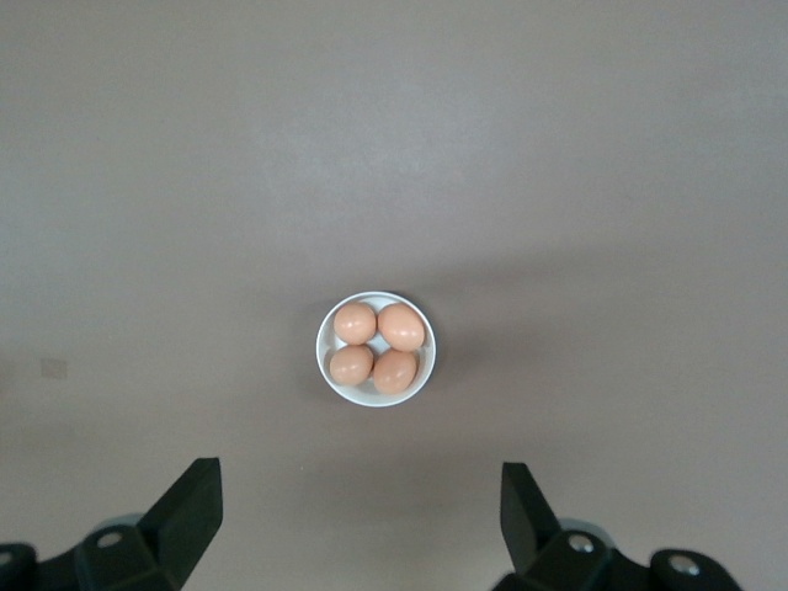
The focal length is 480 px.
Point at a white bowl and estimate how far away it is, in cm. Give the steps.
Location: (362, 394)
Endpoints: (317, 349), (435, 349)
Size in the image = 435 − 317 = 118 px
Real size ≈ 11.9 cm
Depth = focal length × real size / size in the image = 480 × 11.9 / 118 = 48.4 cm
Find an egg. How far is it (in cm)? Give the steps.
Location: (400, 326)
Endpoints: (382, 309), (420, 346)
Size in the image = √((420 − 382)² + (346 − 309)²) = 53 px
Real size ≈ 5.4 cm
Depth = focal length × real size / size in the image = 480 × 5.4 / 53 = 48.9 cm
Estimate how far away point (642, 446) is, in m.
0.532
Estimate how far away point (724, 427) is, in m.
0.526
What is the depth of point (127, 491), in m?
0.561
